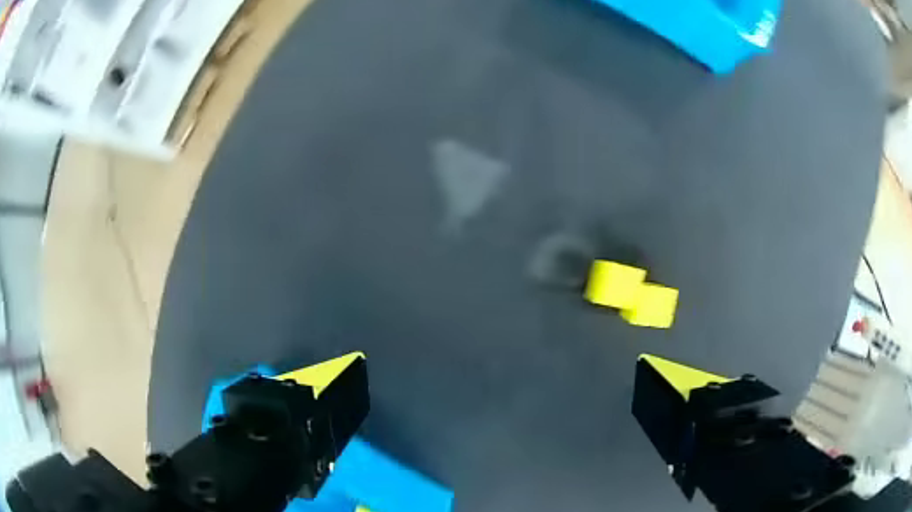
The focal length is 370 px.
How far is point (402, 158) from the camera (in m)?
0.292
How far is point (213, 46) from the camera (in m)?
0.998
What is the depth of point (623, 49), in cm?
29.2
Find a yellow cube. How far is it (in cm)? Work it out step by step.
Location: (612, 283)
Endpoints: (609, 305), (619, 264)
Size in pixels = √((619 − 609)² + (305 − 264)²) = 42 px
True size ≈ 3.0 cm
Distance = focal length × true size ÷ size in pixels = 370 × 3.0 ÷ 42 = 26.4 cm
